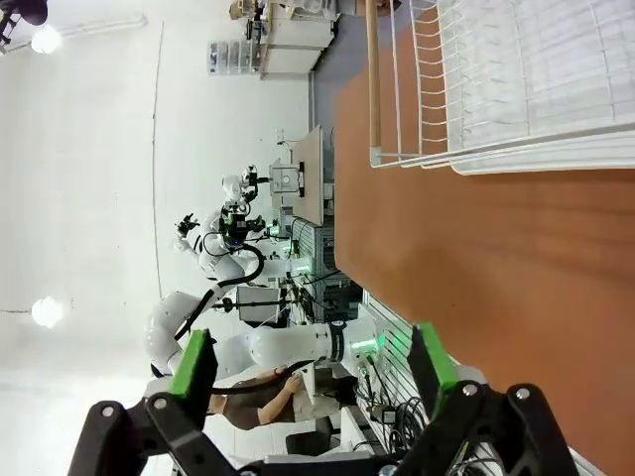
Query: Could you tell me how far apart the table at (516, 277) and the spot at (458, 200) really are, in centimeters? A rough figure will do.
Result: The direct distance between the table at (516, 277) and the spot at (458, 200) works out to 18 cm.
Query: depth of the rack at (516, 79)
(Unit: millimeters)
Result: Relative to the camera, the rack at (516, 79) sits at a depth of 361 mm.
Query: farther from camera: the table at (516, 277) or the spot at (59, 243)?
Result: Of the table at (516, 277) and the spot at (59, 243), the one sitting further away is the spot at (59, 243).
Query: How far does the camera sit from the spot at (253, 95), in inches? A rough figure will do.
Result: The z-distance from the camera to the spot at (253, 95) is 149 in.
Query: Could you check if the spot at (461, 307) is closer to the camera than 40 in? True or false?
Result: true
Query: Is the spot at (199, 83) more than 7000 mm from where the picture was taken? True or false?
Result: false
